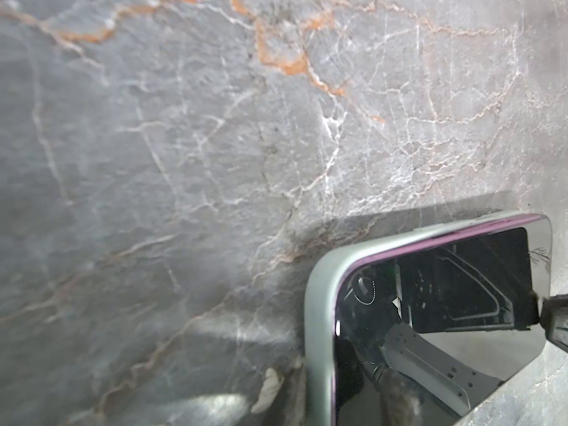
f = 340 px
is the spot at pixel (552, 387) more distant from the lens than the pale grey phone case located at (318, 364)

yes

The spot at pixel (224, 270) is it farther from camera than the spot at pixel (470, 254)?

no

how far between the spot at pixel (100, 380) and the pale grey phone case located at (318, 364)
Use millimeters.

49 mm

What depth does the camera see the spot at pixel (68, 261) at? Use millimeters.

73 mm

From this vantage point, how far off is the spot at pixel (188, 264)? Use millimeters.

84 mm

